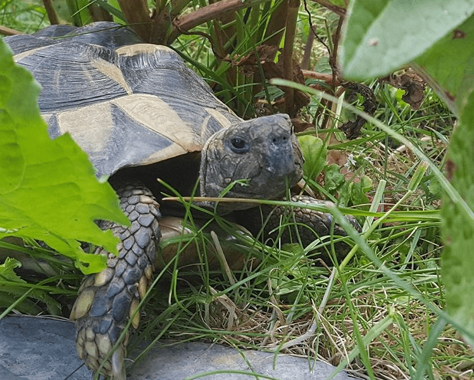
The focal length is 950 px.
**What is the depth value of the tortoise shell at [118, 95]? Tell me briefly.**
About 43.2 centimetres from the camera.

